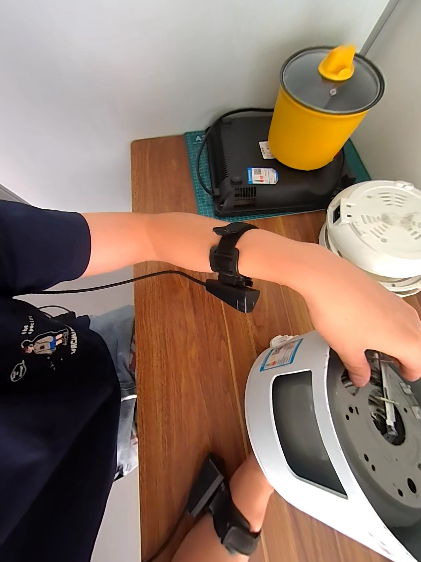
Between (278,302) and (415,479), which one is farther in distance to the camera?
(278,302)

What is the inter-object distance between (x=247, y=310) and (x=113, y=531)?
28.82 inches

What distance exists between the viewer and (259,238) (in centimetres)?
20.1

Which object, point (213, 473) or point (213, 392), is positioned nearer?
point (213, 473)

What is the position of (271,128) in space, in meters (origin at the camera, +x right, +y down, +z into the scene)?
(0.135, -0.336, 0.428)

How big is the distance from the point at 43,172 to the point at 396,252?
37.42 inches

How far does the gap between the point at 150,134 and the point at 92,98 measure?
14.4 cm

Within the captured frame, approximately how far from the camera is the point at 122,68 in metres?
0.344

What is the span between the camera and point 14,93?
1.418 ft

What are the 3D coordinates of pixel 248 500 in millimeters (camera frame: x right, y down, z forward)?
(50, 285, 253)

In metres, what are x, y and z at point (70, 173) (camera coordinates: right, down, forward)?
(-0.474, -0.364, 0.657)

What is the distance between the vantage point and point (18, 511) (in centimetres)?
15.2

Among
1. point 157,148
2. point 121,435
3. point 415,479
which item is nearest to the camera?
point 415,479

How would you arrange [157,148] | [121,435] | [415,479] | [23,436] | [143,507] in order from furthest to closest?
[157,148], [121,435], [143,507], [415,479], [23,436]

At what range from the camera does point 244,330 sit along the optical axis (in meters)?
0.381

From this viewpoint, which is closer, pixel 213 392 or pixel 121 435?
pixel 213 392

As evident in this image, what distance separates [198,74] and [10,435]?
1.919ft

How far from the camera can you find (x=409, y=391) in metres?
0.236

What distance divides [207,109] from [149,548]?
841mm

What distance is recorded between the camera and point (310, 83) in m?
0.400

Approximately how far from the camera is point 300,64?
14.21 inches

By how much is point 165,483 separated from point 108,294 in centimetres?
41.6

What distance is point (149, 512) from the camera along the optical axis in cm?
30.0
